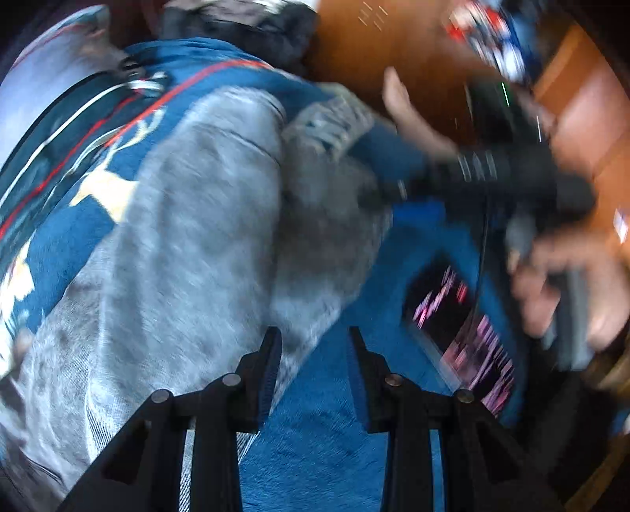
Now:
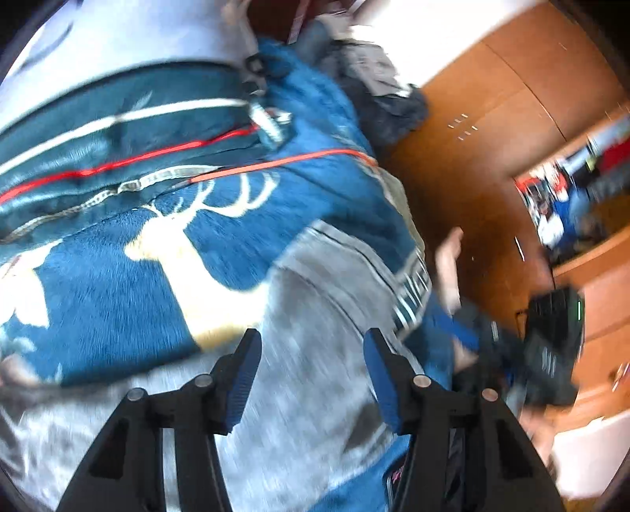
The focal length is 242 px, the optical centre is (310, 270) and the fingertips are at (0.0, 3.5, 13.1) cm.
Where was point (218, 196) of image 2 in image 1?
[124, 140]
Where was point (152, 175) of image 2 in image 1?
[80, 157]
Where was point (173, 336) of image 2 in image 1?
[103, 230]
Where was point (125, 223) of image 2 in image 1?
[70, 192]
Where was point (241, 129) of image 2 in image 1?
[128, 98]
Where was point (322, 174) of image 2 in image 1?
[202, 85]
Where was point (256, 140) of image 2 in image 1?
[143, 97]
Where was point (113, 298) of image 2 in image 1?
[67, 235]
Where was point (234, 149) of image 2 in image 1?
[128, 111]
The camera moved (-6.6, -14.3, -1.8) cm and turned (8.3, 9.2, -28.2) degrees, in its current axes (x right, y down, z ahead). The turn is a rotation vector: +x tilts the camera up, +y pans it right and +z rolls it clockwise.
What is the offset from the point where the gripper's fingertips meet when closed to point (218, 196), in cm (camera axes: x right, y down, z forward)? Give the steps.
Match in image 1: (124, 140)
Lens distortion: too large to triangulate
Depth ~ 19.2 cm
Right of the camera ~ -8.0 cm
Down from the camera ~ -6.4 cm
Offset = (right, down, depth) - fingertips = (-8.0, -6.4, 19.2) - (0.0, 3.5, 13.1) = (-8.0, -9.9, 6.1) cm
Between the fingers? no
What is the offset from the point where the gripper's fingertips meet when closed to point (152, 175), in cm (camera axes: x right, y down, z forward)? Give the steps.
Match in image 1: (80, 157)
Lens distortion: too large to triangulate
Depth ~ 15.9 cm
Right of the camera ~ -13.2 cm
Down from the camera ~ -7.9 cm
Offset = (right, down, depth) - fingertips = (-13.2, -7.9, 15.9) - (0.0, 3.5, 13.1) = (-13.2, -11.4, 2.8) cm
Between the fingers? no
